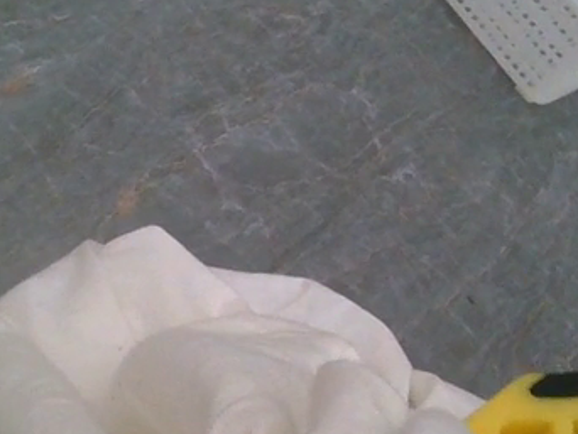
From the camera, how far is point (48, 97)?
0.407 metres

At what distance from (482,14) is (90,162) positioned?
358 mm

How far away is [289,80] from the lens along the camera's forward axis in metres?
0.491

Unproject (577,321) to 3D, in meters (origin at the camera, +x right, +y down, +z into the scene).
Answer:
(0.210, 0.077, 0.487)

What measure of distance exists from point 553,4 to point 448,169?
138 millimetres

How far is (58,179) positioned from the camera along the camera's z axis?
1.254 ft

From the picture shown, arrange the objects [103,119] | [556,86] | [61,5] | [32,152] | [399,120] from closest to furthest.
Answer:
[32,152] < [103,119] < [61,5] < [399,120] < [556,86]

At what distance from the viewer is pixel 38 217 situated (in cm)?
36.6

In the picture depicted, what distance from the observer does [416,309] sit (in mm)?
436

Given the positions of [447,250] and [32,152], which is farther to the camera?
[447,250]

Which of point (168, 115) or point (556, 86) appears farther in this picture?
point (556, 86)

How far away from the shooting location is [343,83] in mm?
512

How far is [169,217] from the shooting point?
39.9 cm

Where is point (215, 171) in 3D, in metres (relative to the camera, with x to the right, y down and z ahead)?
(-0.047, -0.029, 0.428)

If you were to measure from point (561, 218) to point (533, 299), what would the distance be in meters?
0.088

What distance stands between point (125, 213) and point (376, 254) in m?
0.166

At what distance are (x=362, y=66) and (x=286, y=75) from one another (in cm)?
7.0

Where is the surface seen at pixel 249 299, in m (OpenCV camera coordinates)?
(-0.021, 0.044, 0.347)

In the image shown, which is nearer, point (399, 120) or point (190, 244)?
point (190, 244)

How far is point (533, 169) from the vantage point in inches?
21.60

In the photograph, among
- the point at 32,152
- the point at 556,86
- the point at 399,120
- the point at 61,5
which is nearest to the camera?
the point at 32,152

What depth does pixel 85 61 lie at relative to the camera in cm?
43.0

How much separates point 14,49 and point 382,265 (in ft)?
0.889
